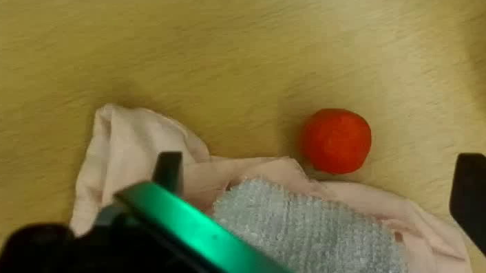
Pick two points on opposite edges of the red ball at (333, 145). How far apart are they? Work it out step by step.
Real size ≈ 4.6 cm
Edges: (333, 108), (333, 175)
Apparent size = 175 - 108 = 67 px
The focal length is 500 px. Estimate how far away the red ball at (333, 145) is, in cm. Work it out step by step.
Depth = focal length · real size / apparent size = 500 · 4.6 / 67 = 34.3 cm
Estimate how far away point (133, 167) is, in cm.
33.9
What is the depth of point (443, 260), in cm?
35.2
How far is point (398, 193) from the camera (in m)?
0.376
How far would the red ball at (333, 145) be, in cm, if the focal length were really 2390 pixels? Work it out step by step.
Depth = focal length · real size / apparent size = 2390 · 4.6 / 67 = 164.1 cm
